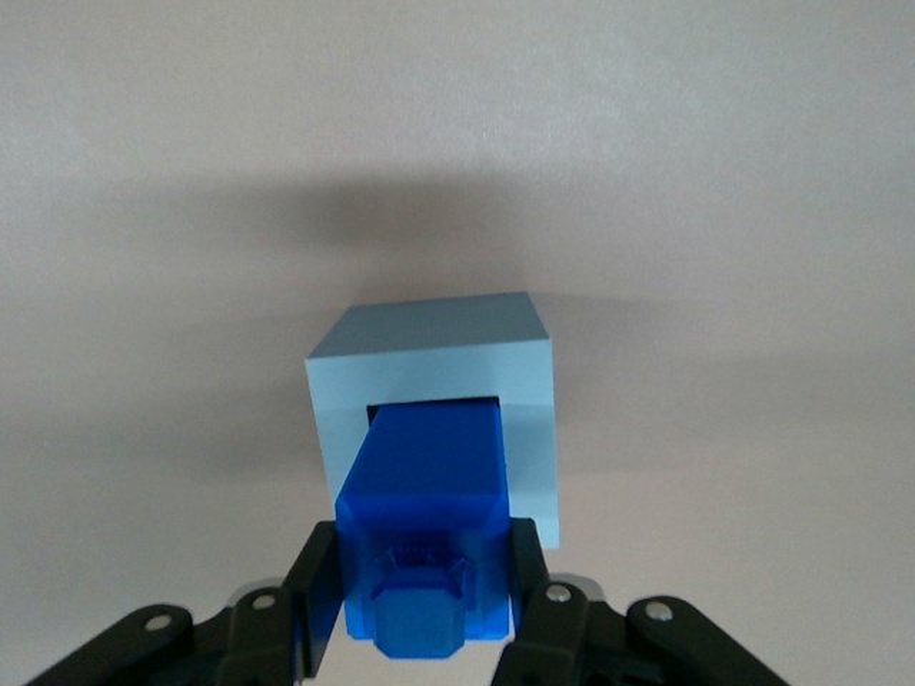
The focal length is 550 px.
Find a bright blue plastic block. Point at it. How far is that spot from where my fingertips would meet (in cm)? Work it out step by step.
Where the fingertips would meet: pixel (429, 533), depth ≈ 15.5 cm
Bright blue plastic block: pixel (423, 496), depth ≈ 14.3 cm
Ahead = object depth - fingertip depth = 14.3 - 15.5 = -1.2 cm
Right of the fingertips ≈ -0.1 cm
Down from the fingertips ≈ -1.4 cm
Straight-line distance = √(ahead² + right² + down²) = √((-1.2)² + (-0.1)² + (-1.4)²) = 1.8 cm
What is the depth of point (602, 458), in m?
0.296
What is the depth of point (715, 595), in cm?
32.2
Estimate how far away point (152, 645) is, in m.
0.095
